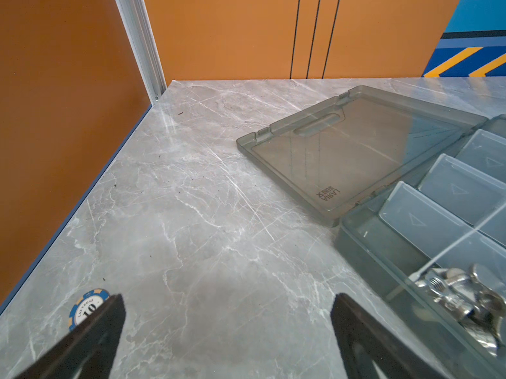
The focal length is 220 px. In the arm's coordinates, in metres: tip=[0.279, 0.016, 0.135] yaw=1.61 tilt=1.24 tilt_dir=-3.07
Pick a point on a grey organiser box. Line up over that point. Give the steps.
Grey organiser box: pixel (334, 152)
Going straight down, the gripper lands at: (238, 358)
Error right in the picture: about 0.159 m
Error up in the picture: about 0.238 m
Picture right, in the arm's axes = (cos(yaw), sin(yaw)) = (cos(1.61), sin(1.61)) = (-0.039, 0.999)
Picture up, in the arm's axes = (-sin(yaw), cos(yaw)) = (-0.999, -0.039)
Move = error right * picture right + error up * picture up = 0.159 * (-0.039, 0.999) + 0.238 * (-0.999, -0.039) = (-0.244, 0.150) m
New position = tip + move = (0.279, 0.016) + (-0.244, 0.150) = (0.035, 0.166) m
Length of the move = sqrt((-0.244)^2 + 0.150^2) = 0.286 m
Lined up before the move (within 0.02 m)? 0.286 >= 0.02, so no
